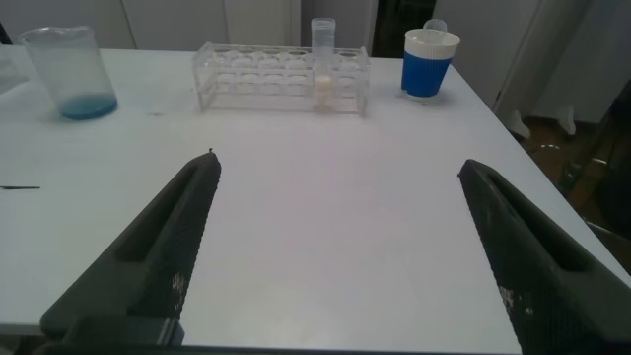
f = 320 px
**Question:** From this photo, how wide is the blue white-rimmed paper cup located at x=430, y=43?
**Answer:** 6.5 centimeters

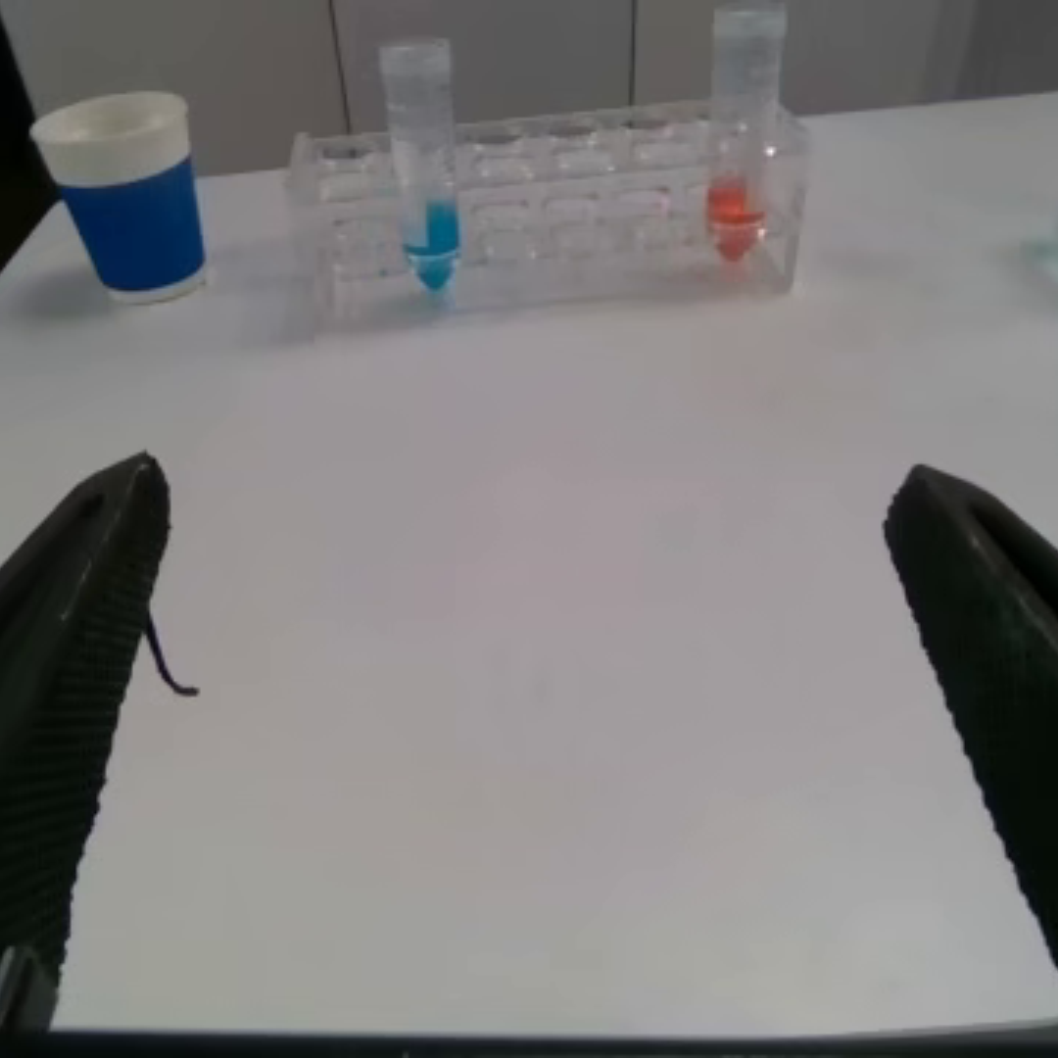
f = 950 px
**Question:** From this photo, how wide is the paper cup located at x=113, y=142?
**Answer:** 6.1 centimeters

